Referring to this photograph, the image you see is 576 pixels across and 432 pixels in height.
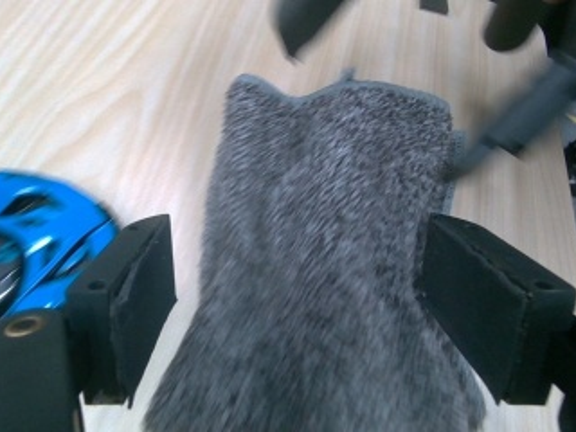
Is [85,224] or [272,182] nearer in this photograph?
[85,224]

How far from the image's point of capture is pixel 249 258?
0.540ft

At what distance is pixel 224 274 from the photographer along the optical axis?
159mm

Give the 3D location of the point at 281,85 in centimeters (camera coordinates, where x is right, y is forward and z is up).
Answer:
(-0.4, 22.1, 7.4)

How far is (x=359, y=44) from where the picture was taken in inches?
9.98

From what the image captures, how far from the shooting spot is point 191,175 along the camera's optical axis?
0.592 feet

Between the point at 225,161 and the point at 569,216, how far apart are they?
0.186 m

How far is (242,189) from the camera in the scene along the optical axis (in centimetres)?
17.8

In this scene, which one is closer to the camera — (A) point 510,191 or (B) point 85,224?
(B) point 85,224

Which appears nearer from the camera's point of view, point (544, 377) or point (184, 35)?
point (544, 377)

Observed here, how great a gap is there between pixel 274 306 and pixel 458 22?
0.835ft

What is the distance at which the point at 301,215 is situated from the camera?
0.176 metres

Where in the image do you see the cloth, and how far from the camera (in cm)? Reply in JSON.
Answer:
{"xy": [319, 270], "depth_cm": 16.7}

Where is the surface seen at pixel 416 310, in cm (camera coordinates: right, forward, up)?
(5.1, 15.9, -3.7)

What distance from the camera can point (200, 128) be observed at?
0.638ft

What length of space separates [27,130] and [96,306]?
150 millimetres

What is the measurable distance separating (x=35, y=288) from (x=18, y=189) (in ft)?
0.131

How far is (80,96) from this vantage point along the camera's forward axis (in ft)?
0.620
